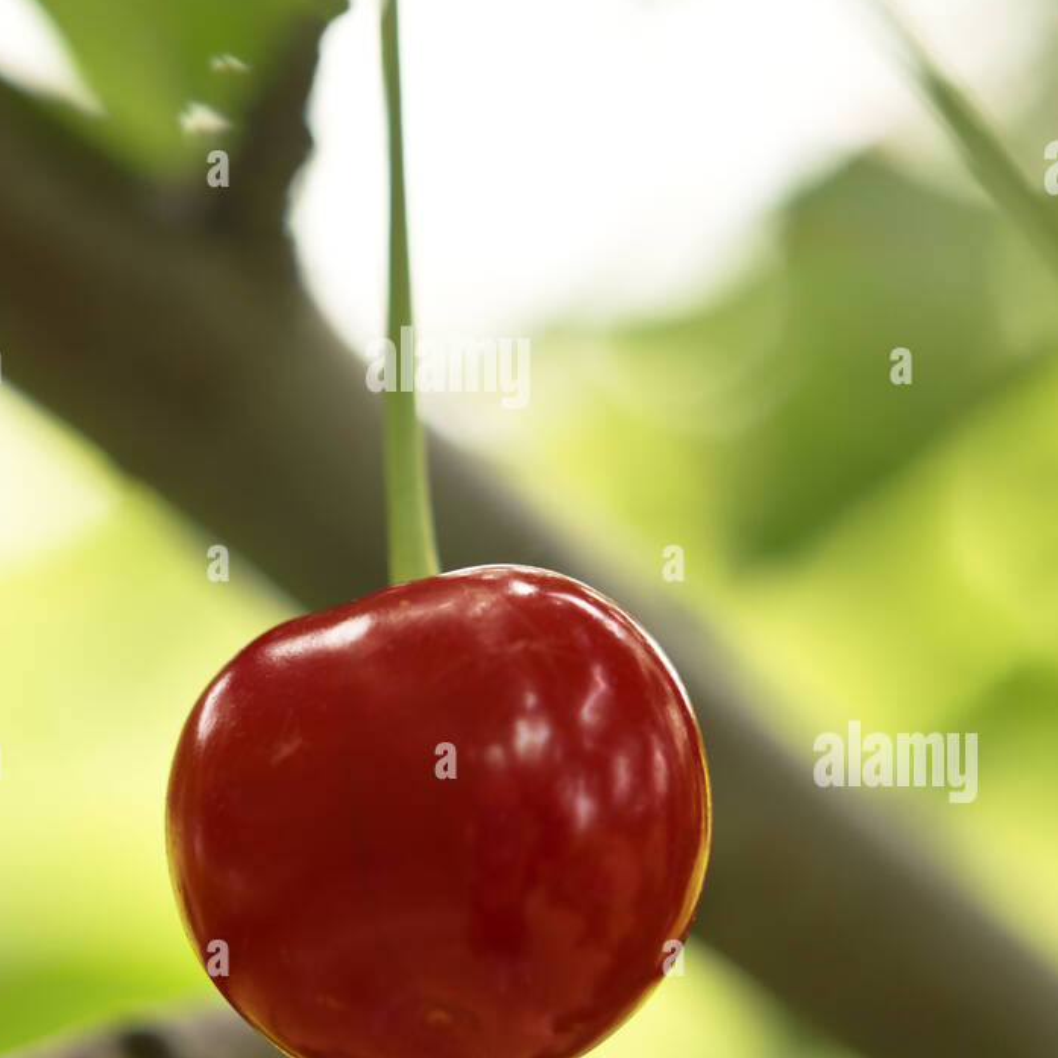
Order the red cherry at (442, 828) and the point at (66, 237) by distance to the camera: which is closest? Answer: The red cherry at (442, 828).
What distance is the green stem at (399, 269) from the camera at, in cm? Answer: About 12.5cm.
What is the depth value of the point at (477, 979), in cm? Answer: About 12.0cm.
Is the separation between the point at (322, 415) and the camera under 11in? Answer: Yes.
